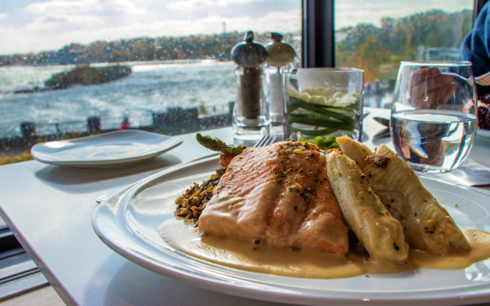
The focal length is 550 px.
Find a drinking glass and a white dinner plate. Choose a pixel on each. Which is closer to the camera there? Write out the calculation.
Drinking glass: at (433, 114), depth ≈ 52.5 cm
White dinner plate: at (105, 149), depth ≈ 65.9 cm
Comparison: 52.5 < 65.9
Answer: drinking glass
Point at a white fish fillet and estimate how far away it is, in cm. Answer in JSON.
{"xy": [407, 200], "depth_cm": 38.5}
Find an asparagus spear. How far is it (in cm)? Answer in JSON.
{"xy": [219, 145], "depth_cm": 51.6}
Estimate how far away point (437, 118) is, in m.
0.519
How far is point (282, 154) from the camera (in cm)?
42.6
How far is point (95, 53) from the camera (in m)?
0.937
